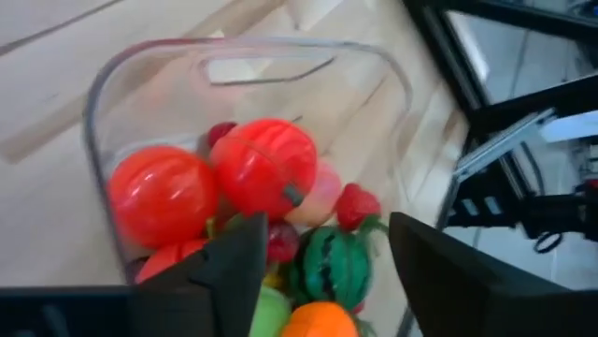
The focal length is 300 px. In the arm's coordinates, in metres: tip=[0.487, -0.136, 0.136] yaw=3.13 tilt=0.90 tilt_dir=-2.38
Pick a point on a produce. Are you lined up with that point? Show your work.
Produce: pixel (163, 192)
Spot straight below the gripper: (194, 232)
Offset right in the image: about -0.036 m
Offset up in the image: about 0.017 m
Image right, in the arm's axes = (cos(yaw), sin(yaw)) = (cos(3.13), sin(3.13)) = (-1.000, 0.012)
Image up, in the arm's axes = (-sin(yaw), cos(yaw)) = (-0.012, -1.000)
Move = offset right * image right + offset up * image up = -0.036 * (-1.000, 0.012) + 0.017 * (-0.012, -1.000) = (0.036, -0.017) m
New position = tip + move = (0.487, -0.136) + (0.036, -0.017) = (0.523, -0.153) m
Length of the move = sqrt(0.036^2 + (-0.017)^2) = 0.040 m
Lined up (within 0.02 m)? 0.040 >= 0.02, so no
